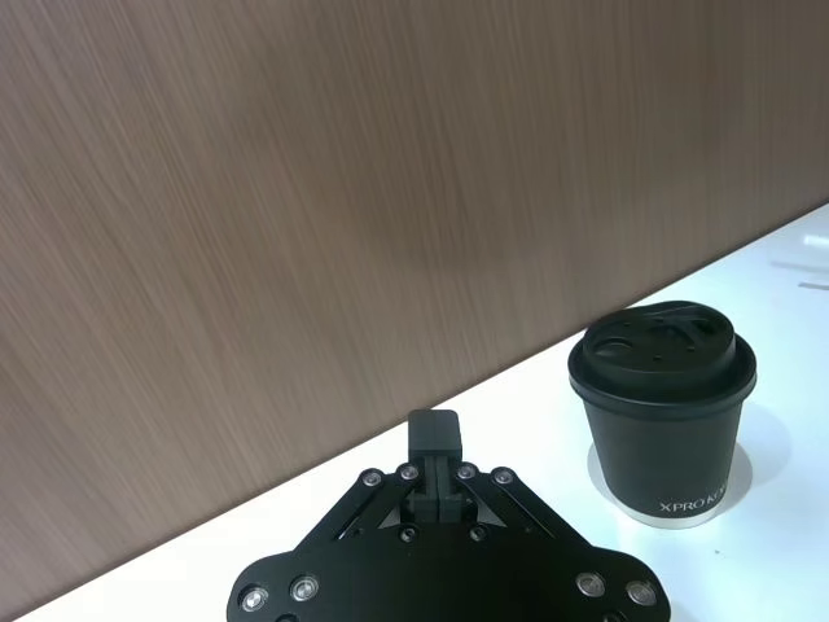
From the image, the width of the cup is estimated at 8.0 centimeters.
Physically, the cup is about 11.2 centimeters in length.
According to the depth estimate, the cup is 23.1 centimeters from the camera.
